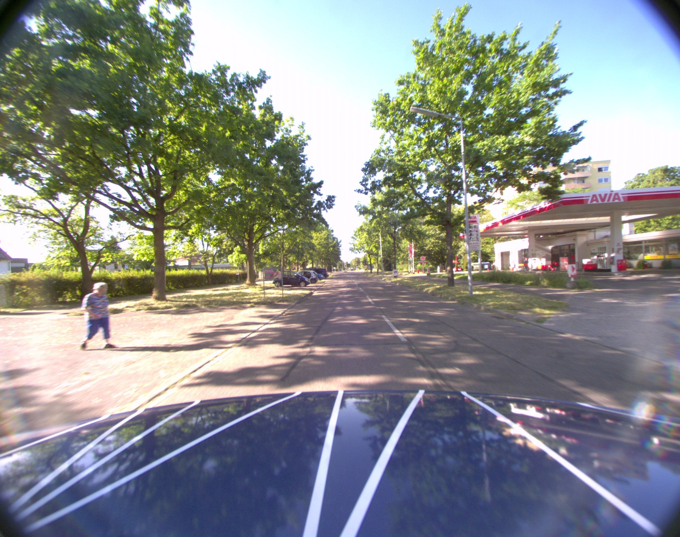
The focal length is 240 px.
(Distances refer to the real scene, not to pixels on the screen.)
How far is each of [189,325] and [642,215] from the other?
3480 cm

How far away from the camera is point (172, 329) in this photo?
25.0 ft

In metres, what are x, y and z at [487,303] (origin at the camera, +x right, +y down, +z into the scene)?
(5.79, 1.29, 9.44)

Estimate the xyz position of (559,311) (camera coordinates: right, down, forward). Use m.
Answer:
(7.16, 1.31, 7.84)

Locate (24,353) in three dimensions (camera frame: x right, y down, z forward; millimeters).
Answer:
(-7330, 1909, 5517)

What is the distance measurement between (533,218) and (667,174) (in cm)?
4040

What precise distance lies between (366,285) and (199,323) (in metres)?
15.1

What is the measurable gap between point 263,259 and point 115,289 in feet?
111

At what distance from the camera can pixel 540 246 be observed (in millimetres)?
30800

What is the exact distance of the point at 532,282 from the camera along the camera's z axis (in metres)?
14.9

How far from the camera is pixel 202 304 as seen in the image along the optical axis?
38.4ft

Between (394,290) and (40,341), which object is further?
(394,290)

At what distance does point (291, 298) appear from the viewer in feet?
43.8

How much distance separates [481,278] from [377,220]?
1227 cm

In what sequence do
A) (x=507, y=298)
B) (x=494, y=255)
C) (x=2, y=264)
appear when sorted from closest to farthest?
(x=507, y=298) < (x=494, y=255) < (x=2, y=264)

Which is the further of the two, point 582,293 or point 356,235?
point 356,235

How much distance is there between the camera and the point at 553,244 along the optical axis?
99.4 ft

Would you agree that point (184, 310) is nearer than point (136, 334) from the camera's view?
No

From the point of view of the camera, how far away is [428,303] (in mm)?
11090

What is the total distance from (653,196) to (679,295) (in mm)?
8938

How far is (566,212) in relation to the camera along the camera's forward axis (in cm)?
1753

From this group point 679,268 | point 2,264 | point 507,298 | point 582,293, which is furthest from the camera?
point 2,264

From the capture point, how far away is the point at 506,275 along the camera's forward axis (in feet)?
57.3
